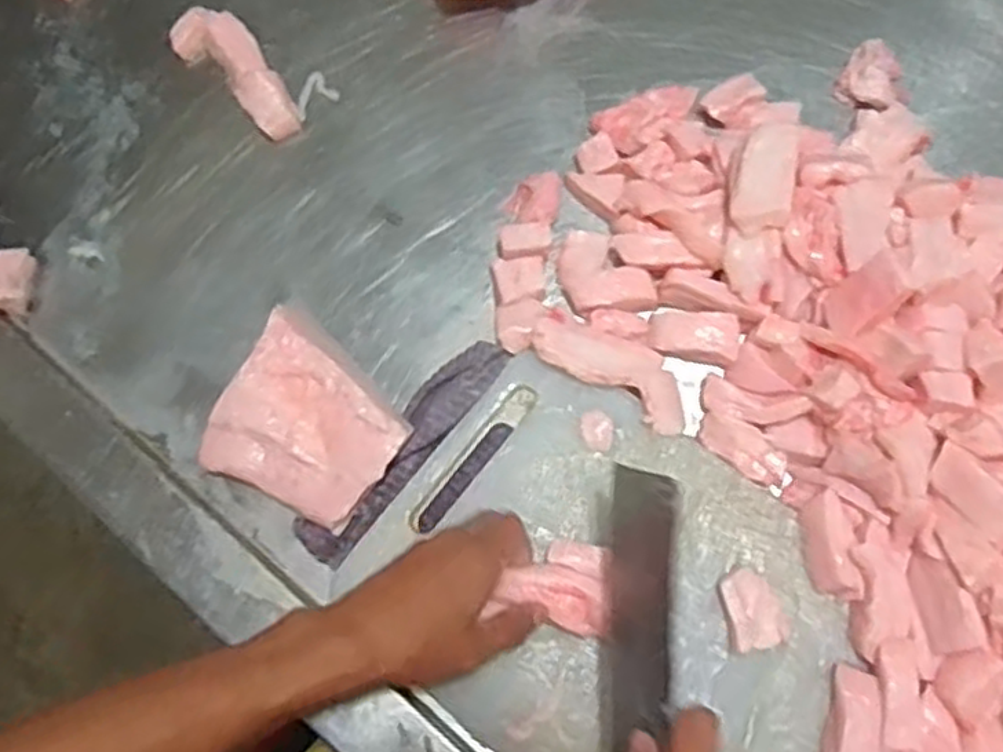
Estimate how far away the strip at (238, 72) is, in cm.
72.1
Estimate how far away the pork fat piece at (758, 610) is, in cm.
55.7
